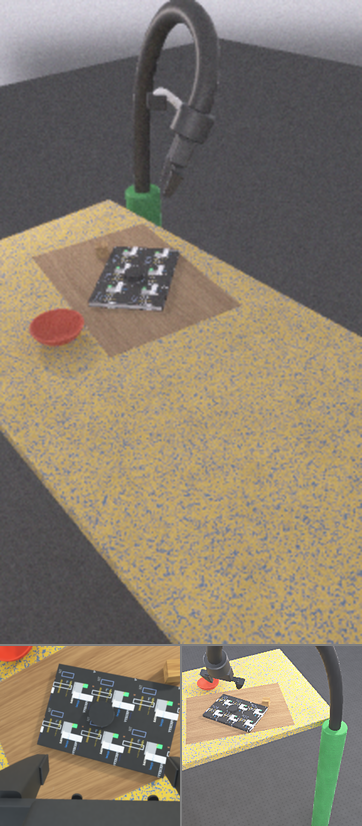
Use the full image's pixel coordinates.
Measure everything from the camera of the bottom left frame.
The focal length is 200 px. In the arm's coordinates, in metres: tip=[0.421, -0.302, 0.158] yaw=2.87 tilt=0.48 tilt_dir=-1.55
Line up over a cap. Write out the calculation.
Cap: pixel (101, 713)
Where the gripper would land: (115, 758)
Offset right in the picture ≈ -0.023 m
Offset up in the picture ≈ 0.070 m
Picture right, in the arm's axes = (cos(yaw), sin(yaw)) = (cos(2.87), sin(2.87)) = (-0.963, 0.268)
Picture up, in the arm's axes = (-sin(yaw), cos(yaw)) = (-0.268, -0.963)
Move = offset right · picture right + offset up · picture up = -0.023 · (-0.963, 0.268) + 0.070 · (-0.268, -0.963) = (0.003, -0.074) m
Goal = tip + move = (0.421, -0.302) + (0.003, -0.074) = (0.424, -0.376) m
Length of the move = √(0.003² + (-0.074)²) = 0.074 m
Lined up before moving (within 0.02 m)? 0.074 ≥ 0.02, so no
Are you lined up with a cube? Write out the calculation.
Cube: pixel (174, 670)
Where the gripper would land: (115, 758)
Offset right in the picture ≈ 0.089 m
Offset up in the picture ≈ 0.136 m
Picture right, in the arm's axes = (cos(yaw), sin(yaw)) = (cos(2.87), sin(2.87)) = (-0.963, 0.268)
Picture up, in the arm's axes = (-sin(yaw), cos(yaw)) = (-0.268, -0.963)
Move = offset right · picture right + offset up · picture up = 0.089 · (-0.963, 0.268) + 0.136 · (-0.268, -0.963) = (-0.122, -0.107) m
Goal = tip + move = (0.421, -0.302) + (-0.122, -0.107) = (0.299, -0.409) m
Length of the move = √((-0.122)² + (-0.107)²) = 0.162 m
Lined up (within 0.02 m)? 0.162 ≥ 0.02, so no
